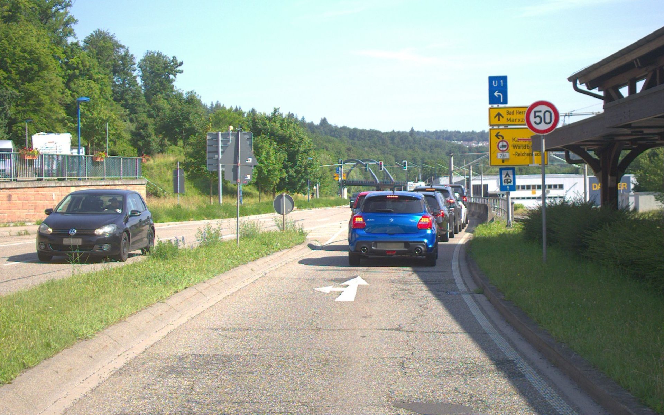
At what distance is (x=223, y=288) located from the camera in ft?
54.2

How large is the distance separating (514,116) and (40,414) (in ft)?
98.9

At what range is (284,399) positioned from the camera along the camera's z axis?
8.27 meters

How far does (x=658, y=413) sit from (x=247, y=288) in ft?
33.8

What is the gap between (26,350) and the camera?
29.7 feet

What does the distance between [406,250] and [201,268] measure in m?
6.41

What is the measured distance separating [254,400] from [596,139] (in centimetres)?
2053

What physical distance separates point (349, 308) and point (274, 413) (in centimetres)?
677

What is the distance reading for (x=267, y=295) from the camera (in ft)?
52.3

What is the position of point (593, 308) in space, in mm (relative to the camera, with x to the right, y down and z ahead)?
(2884, 1145, 12974)

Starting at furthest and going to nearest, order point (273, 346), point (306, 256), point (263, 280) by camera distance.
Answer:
1. point (306, 256)
2. point (263, 280)
3. point (273, 346)

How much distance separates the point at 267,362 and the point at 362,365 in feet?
2.68

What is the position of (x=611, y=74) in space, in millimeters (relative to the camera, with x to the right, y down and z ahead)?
(7123, -3232, 29896)

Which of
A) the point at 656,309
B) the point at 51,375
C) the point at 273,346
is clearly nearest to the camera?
the point at 51,375

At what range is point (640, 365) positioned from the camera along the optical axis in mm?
8472

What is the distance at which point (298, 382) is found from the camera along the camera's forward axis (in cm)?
900

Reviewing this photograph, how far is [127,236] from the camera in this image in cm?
2353

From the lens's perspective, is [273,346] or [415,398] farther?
[273,346]

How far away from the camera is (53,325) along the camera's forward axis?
1026 centimetres

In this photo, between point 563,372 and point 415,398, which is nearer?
point 415,398

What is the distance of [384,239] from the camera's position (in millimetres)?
22858

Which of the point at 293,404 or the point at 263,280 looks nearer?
the point at 293,404

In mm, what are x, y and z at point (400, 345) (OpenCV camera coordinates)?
(665, 1328, 11124)
